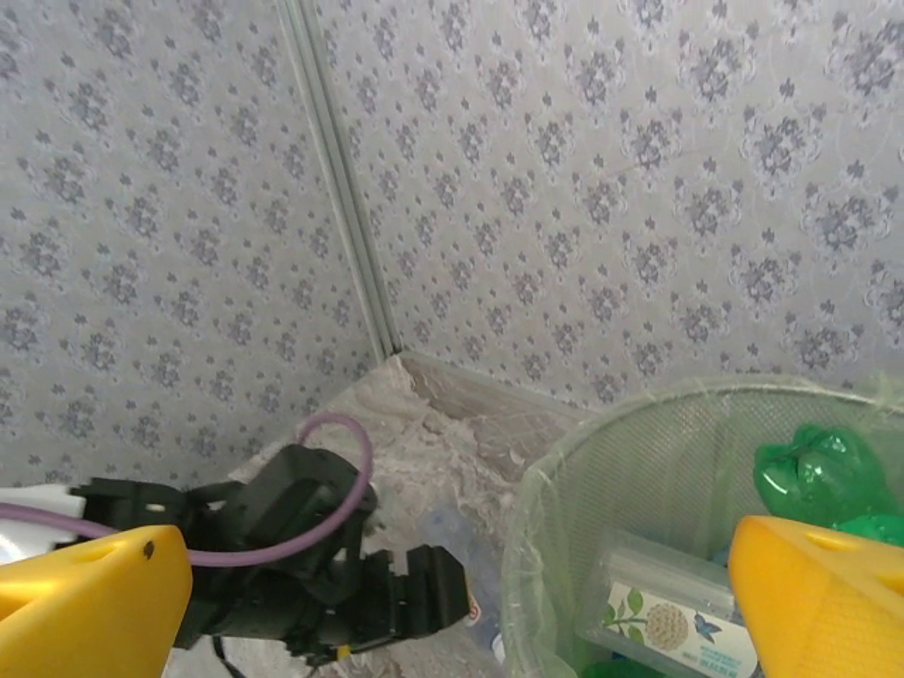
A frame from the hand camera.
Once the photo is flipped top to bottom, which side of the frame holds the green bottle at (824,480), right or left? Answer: right
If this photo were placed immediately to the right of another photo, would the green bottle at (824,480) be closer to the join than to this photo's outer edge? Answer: no
